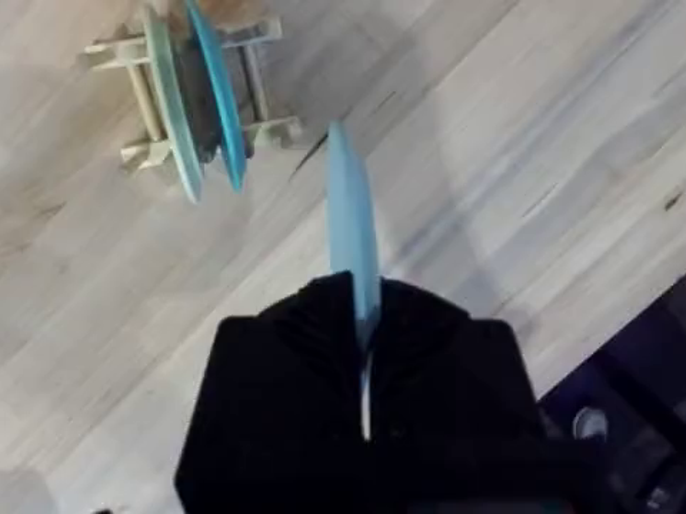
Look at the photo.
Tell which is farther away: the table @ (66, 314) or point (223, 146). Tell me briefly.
Comparing the table @ (66, 314) with point (223, 146), the object at greater depth is the table @ (66, 314).
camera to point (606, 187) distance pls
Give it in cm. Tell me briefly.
The z-distance from the camera to point (606, 187) is 44.6 cm.
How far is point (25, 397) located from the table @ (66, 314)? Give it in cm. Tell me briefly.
Taking depth into account, point (25, 397) and the table @ (66, 314) are 8.7 cm apart.
